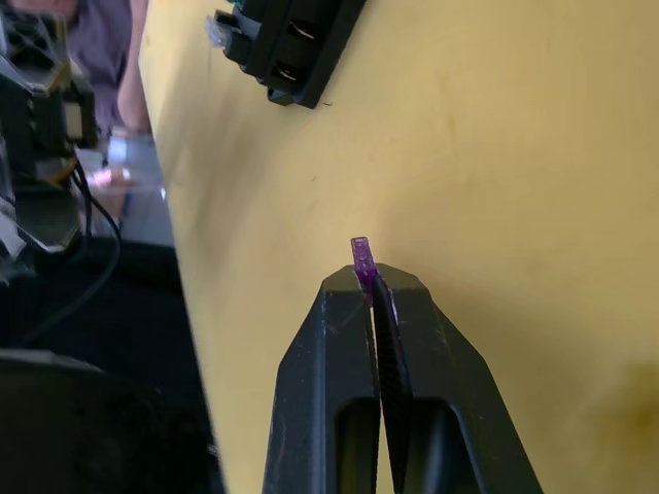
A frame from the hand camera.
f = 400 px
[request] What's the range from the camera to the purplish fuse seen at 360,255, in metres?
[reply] The depth is 0.102 metres.
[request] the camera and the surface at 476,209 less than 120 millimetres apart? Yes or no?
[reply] Yes.
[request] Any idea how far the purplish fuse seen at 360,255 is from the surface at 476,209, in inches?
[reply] Roughly 1.2 inches in a straight line.
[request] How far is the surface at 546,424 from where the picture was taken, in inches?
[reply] 2.8 inches.
